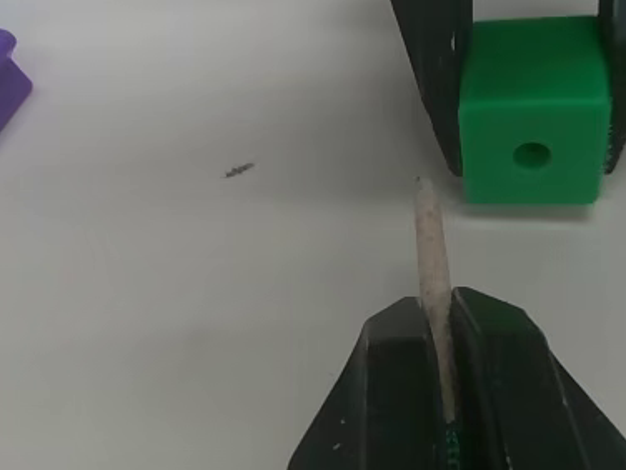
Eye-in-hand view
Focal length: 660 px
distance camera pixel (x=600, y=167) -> Approximately 12.8 centimetres
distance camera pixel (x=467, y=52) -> Approximately 13.5 centimetres
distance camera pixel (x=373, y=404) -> Approximately 6.7 centimetres
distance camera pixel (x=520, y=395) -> Approximately 6.6 centimetres
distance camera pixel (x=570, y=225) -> Approximately 13.9 centimetres
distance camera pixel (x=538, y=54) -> Approximately 12.9 centimetres
